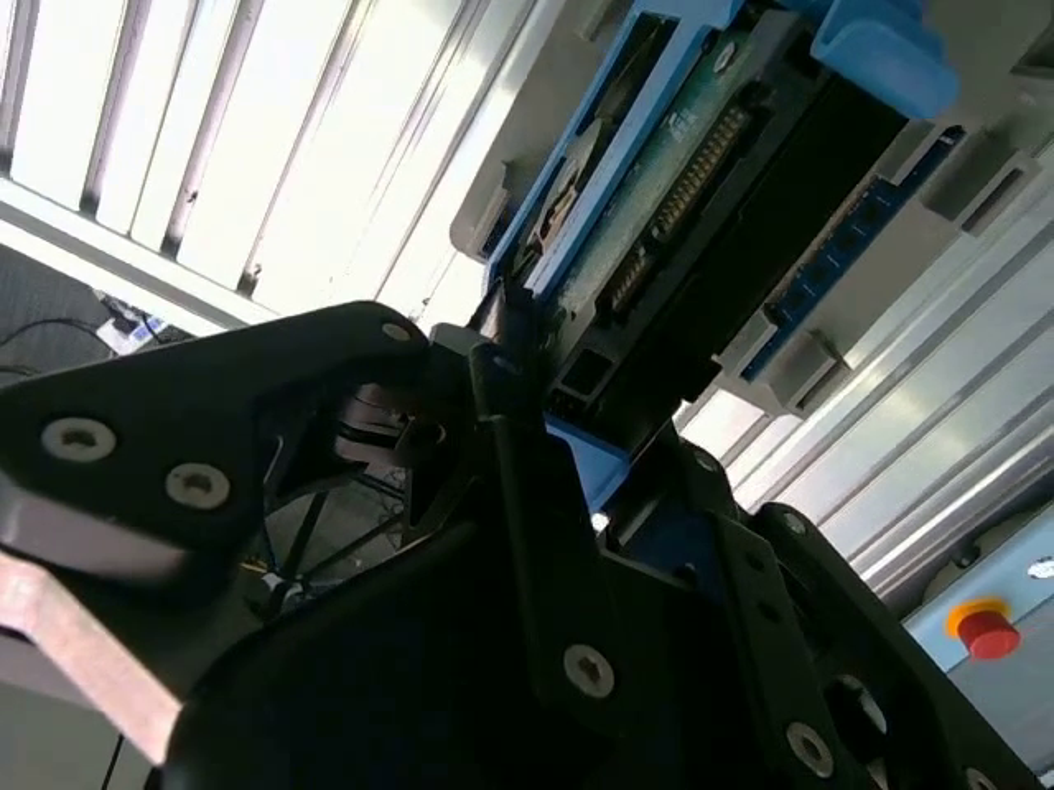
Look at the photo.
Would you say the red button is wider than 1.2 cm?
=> Yes.
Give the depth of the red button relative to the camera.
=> Around 37.7 cm.
